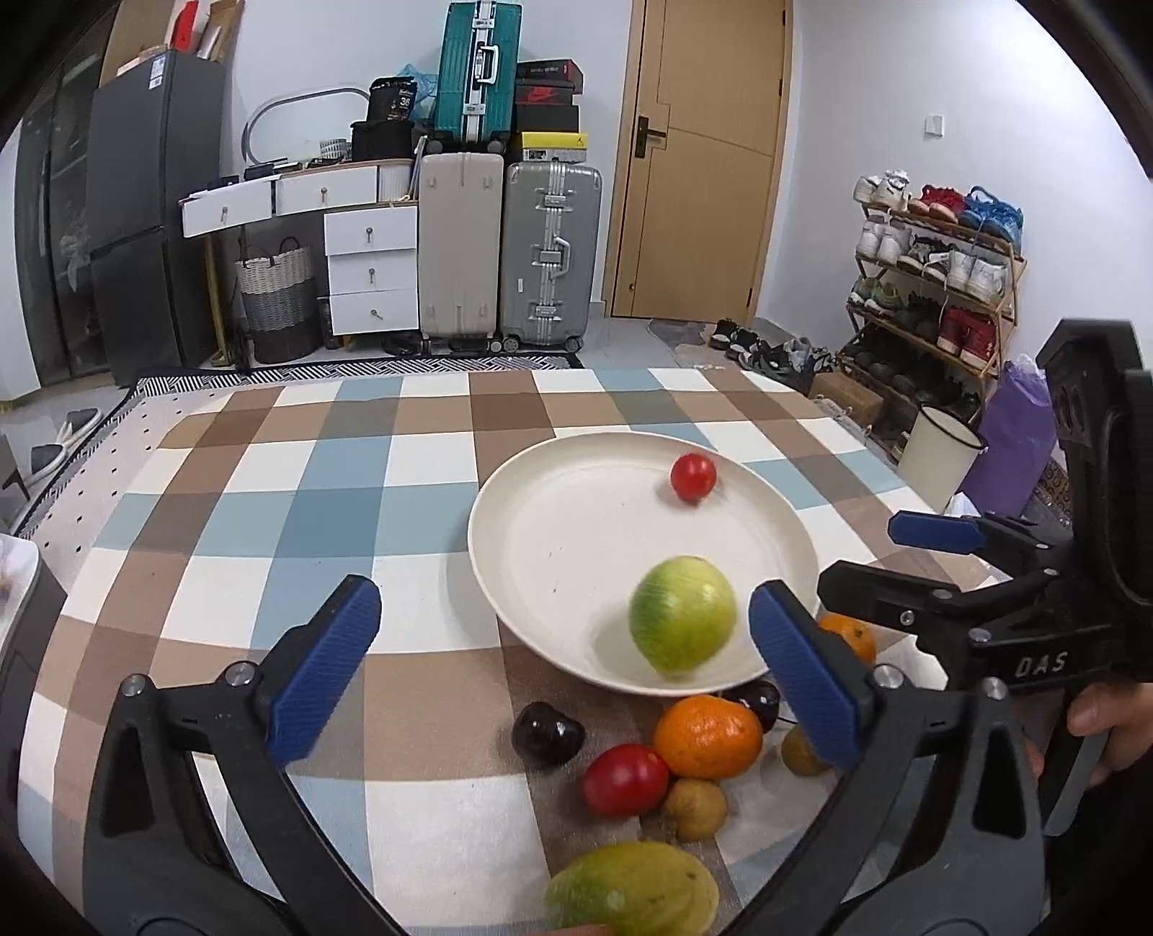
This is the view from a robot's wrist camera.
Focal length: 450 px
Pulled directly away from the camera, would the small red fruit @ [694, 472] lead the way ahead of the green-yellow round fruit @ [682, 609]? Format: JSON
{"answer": "yes"}
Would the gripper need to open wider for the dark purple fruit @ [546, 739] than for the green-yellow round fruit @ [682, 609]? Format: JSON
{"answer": "no"}
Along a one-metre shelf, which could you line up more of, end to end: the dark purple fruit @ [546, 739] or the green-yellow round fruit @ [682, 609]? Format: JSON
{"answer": "the dark purple fruit"}
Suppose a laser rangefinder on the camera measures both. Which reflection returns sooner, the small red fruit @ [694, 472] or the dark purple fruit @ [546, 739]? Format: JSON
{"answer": "the dark purple fruit"}
